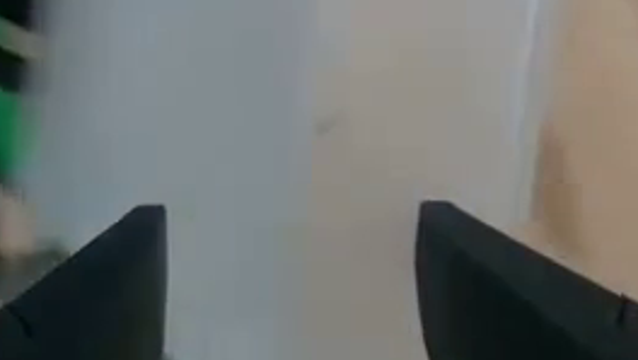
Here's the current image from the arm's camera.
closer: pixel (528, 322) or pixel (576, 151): pixel (528, 322)
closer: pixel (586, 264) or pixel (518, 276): pixel (518, 276)
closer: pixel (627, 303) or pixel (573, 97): pixel (627, 303)
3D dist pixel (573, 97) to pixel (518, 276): 6 inches
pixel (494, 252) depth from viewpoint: 4 inches
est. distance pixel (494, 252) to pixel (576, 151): 5 inches
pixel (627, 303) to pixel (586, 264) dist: 5 inches
